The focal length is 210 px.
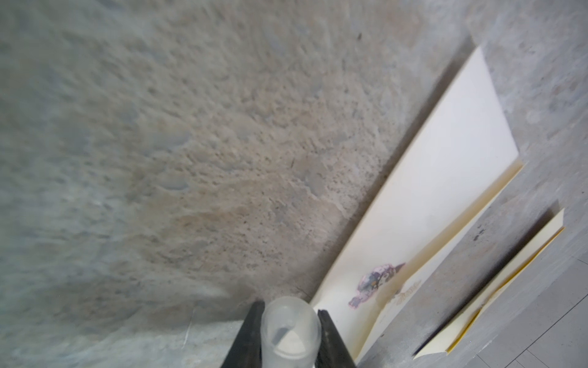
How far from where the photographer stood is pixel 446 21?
6.6cm

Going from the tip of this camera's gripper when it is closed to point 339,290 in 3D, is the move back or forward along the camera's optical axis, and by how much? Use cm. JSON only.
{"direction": "forward", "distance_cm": 1.8}

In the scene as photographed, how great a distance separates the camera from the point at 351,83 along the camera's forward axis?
0.06 meters

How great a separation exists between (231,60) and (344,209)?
0.07m

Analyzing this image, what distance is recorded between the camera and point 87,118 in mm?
44

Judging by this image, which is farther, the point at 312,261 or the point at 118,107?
the point at 312,261

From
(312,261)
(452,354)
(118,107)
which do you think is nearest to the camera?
(118,107)

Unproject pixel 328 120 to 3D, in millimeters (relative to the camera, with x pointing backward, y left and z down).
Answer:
(-66, -14, -22)

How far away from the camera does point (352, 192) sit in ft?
0.28

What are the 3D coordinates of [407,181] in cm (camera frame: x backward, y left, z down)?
(-9.5, -5.7, -0.6)

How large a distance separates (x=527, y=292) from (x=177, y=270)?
61.2 cm

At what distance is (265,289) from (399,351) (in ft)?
0.74

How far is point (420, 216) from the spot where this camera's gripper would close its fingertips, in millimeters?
86

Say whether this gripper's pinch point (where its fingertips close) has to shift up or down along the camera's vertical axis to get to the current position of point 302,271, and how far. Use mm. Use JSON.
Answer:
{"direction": "up", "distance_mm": 18}

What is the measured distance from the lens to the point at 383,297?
133mm

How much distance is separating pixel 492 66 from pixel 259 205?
0.11 m

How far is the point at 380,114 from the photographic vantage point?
0.07 metres

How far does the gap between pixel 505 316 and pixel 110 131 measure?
68.7 cm

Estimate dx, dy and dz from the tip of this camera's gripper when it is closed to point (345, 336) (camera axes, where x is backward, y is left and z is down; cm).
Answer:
(-4.6, -4.3, 3.9)

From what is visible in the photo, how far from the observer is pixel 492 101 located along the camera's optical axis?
0.305 ft

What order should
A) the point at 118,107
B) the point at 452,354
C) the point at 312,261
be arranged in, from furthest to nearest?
the point at 452,354 → the point at 312,261 → the point at 118,107

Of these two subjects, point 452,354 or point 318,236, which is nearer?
point 318,236

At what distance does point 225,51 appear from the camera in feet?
0.16

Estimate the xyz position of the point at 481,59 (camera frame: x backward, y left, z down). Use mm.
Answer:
(-80, -76, -49)

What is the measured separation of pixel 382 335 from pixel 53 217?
22.3 centimetres

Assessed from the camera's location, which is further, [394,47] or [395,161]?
[395,161]

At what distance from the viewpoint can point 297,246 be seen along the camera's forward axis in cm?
8.7
